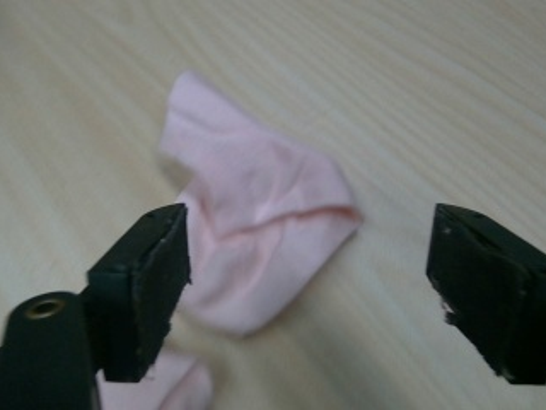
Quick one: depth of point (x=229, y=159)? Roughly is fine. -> 16 centimetres.
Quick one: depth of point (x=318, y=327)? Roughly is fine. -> 16 centimetres.
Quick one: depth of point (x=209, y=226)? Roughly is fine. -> 17 centimetres.
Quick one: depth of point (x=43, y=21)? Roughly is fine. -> 23 centimetres.
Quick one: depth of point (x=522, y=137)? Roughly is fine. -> 19 centimetres.
